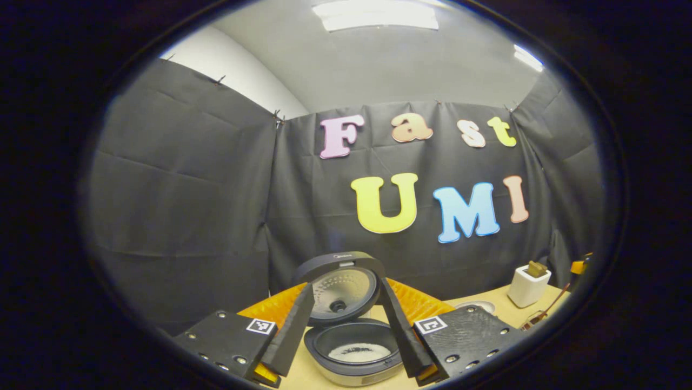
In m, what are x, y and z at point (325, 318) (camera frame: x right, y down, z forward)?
(-0.049, 0.328, 0.313)

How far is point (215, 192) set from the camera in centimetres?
67.7

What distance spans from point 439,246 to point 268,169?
1152 mm

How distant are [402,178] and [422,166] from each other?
0.476ft

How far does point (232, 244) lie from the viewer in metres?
0.70

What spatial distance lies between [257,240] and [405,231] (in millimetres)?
804

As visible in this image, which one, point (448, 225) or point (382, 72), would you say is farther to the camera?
point (382, 72)

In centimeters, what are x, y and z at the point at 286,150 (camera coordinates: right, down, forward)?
(-41.6, -36.3, 110.9)

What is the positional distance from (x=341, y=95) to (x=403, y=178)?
2.49 m

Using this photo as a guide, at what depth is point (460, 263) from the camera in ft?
2.17

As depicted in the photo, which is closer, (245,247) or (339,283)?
(339,283)

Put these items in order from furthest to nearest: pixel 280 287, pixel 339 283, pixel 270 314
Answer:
pixel 280 287, pixel 339 283, pixel 270 314

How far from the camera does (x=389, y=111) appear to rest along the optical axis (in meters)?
1.03

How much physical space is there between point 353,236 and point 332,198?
10.14 inches

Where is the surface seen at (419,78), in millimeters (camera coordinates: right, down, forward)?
(1052, -1924, 1744)

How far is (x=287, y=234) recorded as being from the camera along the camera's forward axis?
91.3cm

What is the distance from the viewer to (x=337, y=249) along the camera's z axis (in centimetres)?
83.6

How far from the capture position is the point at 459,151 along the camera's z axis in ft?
2.68

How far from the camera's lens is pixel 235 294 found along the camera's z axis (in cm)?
60.2

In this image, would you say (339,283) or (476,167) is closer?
(339,283)

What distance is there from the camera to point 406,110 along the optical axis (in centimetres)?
99.7

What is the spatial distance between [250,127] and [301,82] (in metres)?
1.92

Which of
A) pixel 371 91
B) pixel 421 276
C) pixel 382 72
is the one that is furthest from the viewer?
pixel 371 91
